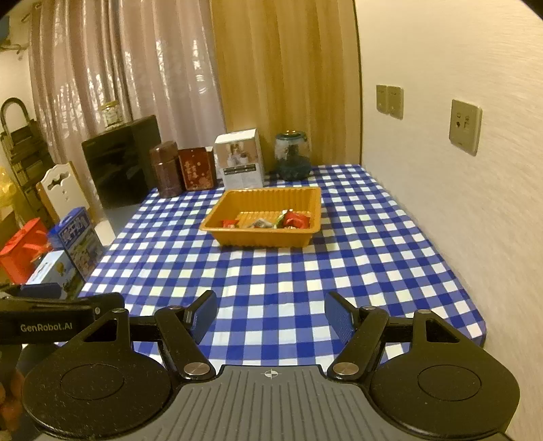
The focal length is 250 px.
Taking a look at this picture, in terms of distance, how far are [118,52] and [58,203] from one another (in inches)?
44.08

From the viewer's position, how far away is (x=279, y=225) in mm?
604

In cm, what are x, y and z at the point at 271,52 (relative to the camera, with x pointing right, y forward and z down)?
(0.1, 70.3, -61.8)

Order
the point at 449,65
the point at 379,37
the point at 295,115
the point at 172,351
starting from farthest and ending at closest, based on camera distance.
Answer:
the point at 295,115 → the point at 379,37 → the point at 449,65 → the point at 172,351

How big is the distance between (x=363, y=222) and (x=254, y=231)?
28.6 cm

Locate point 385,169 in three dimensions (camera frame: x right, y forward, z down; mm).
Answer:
(366, 739, -210)

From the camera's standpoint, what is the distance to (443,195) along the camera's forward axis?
0.451 metres

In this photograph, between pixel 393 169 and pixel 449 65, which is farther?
pixel 393 169

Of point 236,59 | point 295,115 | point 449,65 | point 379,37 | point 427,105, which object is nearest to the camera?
point 449,65

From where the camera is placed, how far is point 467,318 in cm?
33.2

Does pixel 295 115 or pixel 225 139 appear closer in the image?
pixel 225 139

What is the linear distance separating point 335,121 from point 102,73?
171.6 centimetres

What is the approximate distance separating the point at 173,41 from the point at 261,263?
1.657 m

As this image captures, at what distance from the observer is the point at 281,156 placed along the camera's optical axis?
2.703 feet

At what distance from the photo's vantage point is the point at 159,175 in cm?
82.8

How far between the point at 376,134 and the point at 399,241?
1.361ft

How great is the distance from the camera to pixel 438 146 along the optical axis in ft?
1.418

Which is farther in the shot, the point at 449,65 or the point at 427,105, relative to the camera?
the point at 427,105

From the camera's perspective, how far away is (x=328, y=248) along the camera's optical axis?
21.69 inches

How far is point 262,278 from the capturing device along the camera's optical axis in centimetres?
49.8

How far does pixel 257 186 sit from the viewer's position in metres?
0.848

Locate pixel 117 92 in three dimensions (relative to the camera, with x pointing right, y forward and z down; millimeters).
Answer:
(-1090, 1354, -1012)

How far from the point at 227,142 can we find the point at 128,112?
127.1 centimetres
